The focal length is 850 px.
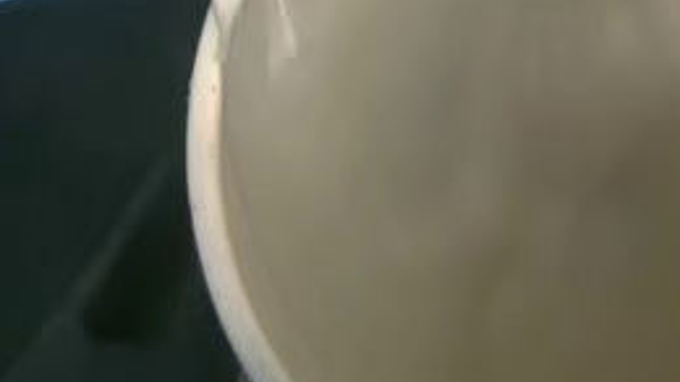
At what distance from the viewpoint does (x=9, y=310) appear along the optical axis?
26.3cm

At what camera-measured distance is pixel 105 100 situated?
26.2cm

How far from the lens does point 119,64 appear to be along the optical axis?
260 mm

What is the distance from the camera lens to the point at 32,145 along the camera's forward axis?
25.2 centimetres

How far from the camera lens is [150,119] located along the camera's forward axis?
27.2 cm

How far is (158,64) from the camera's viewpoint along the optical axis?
26.8 cm

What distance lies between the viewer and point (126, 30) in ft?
0.849

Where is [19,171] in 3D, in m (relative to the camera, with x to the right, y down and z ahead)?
(-0.086, -0.006, 0.253)

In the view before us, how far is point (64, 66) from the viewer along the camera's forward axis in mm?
251

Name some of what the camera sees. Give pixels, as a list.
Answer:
- tilted cream cup (597, 163)
